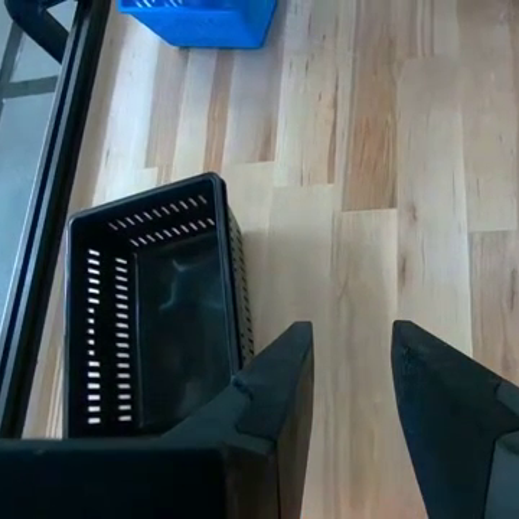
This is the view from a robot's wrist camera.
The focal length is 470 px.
Input: Please report the up or down distance, in the wrist camera image, between the gripper's pointing line and the blue basket @ x=219, y=23. Use inches. No need to be exact. Format: JSON Positive means up.
Output: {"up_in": 4}
Input: I wonder which is closer to the gripper fingertips, the black basket @ x=159, y=333 or the black frame rail @ x=25, y=317. Format: JSON
Output: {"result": "black basket"}
Input: Q: lateral offset of the blue basket @ x=219, y=23 from the end effector's fingertips. Use inches. No need to be exact. Format: JSON Positive means right.
Output: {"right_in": -3}
Input: How much more must the gripper move forward for its fingers to be level with the blue basket @ x=219, y=23? Use inches. No need to be exact. Format: JSON
Output: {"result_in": 11}
